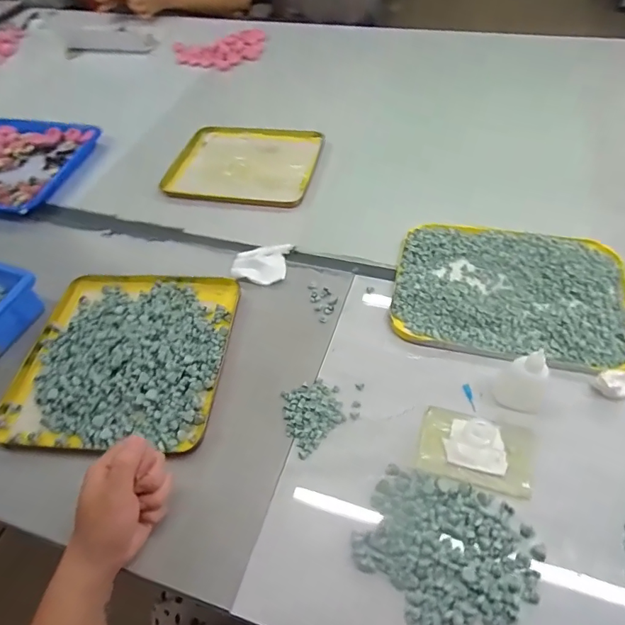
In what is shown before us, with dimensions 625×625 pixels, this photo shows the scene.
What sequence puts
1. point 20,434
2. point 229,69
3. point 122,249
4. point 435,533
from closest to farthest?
point 435,533 < point 20,434 < point 122,249 < point 229,69

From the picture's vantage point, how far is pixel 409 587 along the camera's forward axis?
37.2cm

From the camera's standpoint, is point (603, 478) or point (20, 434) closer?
point (603, 478)

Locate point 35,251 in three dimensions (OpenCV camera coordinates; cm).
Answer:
(-49.0, -10.9, 80.0)

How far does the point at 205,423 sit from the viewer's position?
48.3 centimetres

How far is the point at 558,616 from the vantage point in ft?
1.195

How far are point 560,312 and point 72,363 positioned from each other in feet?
1.917

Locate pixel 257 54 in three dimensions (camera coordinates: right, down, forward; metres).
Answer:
(-0.130, -0.617, 1.056)

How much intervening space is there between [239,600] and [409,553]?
0.152 metres

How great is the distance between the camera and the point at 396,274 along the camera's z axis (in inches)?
22.83

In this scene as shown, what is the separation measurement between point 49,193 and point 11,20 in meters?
0.906

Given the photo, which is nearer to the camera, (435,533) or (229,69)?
(435,533)

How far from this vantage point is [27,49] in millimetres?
1296

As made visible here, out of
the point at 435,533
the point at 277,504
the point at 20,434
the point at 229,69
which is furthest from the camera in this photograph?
the point at 229,69

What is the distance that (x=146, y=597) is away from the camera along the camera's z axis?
64.9cm

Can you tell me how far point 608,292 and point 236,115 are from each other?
0.772 meters

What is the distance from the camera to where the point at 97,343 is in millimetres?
544

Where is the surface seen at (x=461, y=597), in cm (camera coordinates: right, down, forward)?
(12.4, 23.6, 36.3)

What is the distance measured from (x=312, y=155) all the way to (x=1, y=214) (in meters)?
0.547

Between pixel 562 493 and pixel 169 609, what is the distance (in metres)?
0.471

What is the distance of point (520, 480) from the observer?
416 mm

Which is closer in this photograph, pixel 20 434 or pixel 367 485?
pixel 367 485

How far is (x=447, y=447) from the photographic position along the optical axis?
17.14 inches
